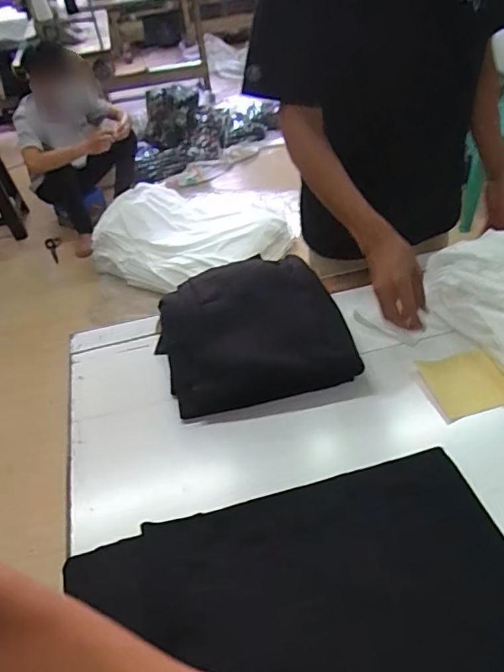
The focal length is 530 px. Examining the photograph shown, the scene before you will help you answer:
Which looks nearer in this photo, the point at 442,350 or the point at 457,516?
the point at 457,516

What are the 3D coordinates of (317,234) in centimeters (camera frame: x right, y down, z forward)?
(13.4, -20.6, 107.0)

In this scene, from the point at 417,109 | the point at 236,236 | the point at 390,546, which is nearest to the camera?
the point at 390,546

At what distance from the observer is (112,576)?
0.605 meters

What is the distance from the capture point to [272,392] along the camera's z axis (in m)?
0.777

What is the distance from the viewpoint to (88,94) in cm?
234.6

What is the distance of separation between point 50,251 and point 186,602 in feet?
7.863

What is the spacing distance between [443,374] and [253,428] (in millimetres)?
288

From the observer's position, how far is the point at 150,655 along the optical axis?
372mm

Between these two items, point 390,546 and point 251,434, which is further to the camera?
point 251,434

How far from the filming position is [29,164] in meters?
2.370

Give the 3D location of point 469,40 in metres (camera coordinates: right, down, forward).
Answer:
(0.350, -0.474, 0.844)

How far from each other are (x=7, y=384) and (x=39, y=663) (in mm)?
1758

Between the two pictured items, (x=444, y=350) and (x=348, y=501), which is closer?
(x=348, y=501)

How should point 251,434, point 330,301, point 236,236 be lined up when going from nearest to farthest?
point 251,434 < point 330,301 < point 236,236

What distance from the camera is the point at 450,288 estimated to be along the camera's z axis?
2.703 ft

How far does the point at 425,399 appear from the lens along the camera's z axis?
749mm

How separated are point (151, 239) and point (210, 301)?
56.21 inches

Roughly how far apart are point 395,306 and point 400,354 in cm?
8.9

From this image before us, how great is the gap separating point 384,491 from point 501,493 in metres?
0.155

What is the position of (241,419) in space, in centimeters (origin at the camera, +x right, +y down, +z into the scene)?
(-1.6, 12.2, 76.9)

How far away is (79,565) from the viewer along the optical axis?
24.30 inches

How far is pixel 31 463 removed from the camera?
1558 mm
